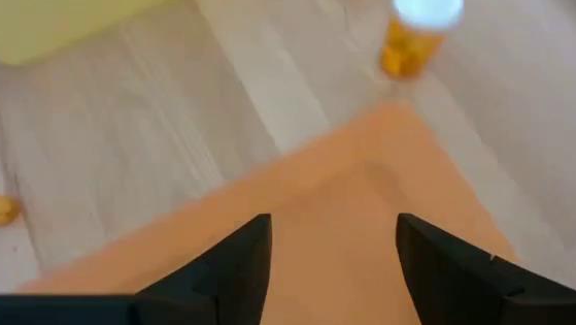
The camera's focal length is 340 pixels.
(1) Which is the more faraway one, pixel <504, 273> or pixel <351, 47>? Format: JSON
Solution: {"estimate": "pixel <351, 47>"}
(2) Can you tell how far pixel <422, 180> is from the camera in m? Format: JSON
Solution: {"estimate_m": 0.239}
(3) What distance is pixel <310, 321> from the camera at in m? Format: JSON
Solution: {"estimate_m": 0.216}
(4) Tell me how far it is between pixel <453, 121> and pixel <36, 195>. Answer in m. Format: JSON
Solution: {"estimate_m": 0.322}
